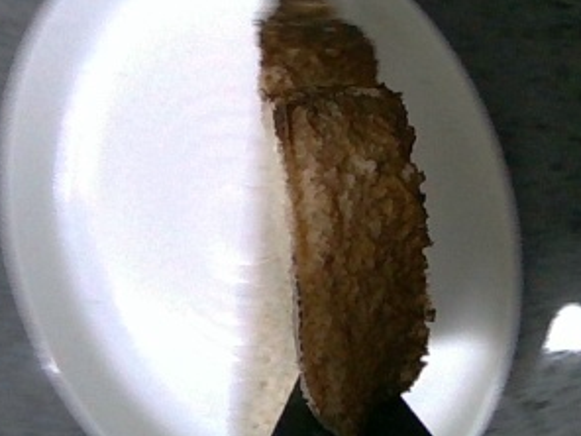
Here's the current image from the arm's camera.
Prompt: Can you see whether pixel x=177, y=222 or pixel x=536, y=368 is farther from the camera?
(A) pixel x=536, y=368
(B) pixel x=177, y=222
Response: B

Prompt: What's the depth of pixel x=93, y=148 in this frame?
(A) 7.4 inches
(B) 15.3 inches
(C) 22.1 inches
(D) 10.7 inches
Response: D

Prompt: Pixel x=474, y=352 vs pixel x=8, y=40, which is nearer the lens?
(A) pixel x=8, y=40
(B) pixel x=474, y=352
Response: B

